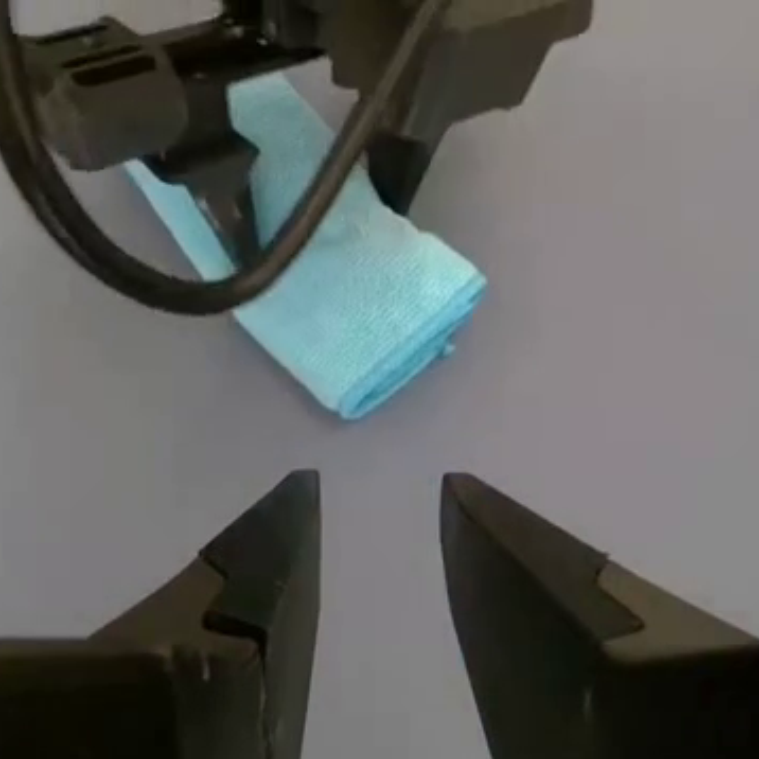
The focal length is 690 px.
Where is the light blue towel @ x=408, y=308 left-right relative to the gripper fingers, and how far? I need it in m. Right: 0.023 metres
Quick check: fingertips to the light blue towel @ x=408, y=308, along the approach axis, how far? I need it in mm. Approx. 138 millimetres
